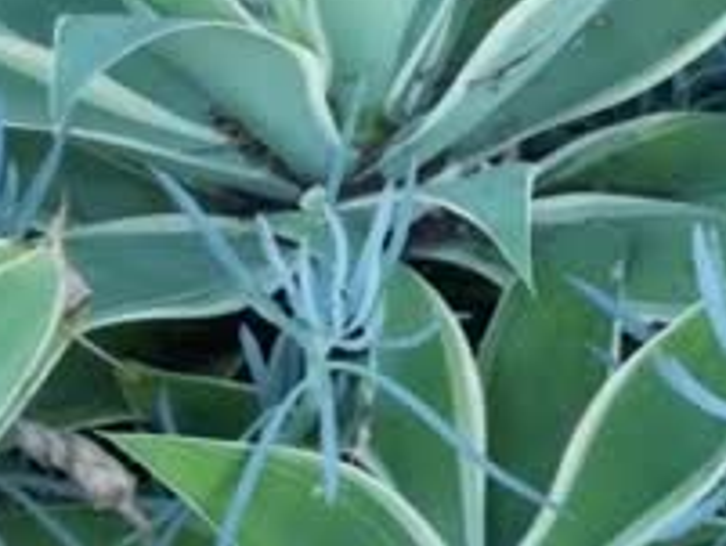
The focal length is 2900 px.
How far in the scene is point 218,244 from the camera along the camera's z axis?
1.19 metres

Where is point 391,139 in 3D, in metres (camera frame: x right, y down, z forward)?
(0.01, -0.07, 1.45)

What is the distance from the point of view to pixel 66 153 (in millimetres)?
1466

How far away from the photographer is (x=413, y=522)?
1.21 metres

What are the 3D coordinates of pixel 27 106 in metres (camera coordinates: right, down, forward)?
(-0.16, -0.08, 1.44)

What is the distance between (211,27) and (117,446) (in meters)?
0.19

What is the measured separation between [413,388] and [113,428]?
0.62 feet

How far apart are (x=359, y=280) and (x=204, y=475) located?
4.1 inches

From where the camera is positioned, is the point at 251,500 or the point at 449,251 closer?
the point at 251,500

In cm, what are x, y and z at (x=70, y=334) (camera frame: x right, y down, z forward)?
(-11, 2, 110)

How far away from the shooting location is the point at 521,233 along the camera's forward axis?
4.06ft

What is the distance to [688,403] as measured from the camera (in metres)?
1.24

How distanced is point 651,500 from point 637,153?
257 millimetres

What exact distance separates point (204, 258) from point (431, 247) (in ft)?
0.38

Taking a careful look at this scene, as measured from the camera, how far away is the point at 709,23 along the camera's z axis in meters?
1.42

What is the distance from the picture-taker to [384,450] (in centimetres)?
128

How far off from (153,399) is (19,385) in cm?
25

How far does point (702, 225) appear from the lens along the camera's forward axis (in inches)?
51.7

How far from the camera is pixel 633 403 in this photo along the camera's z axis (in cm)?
124
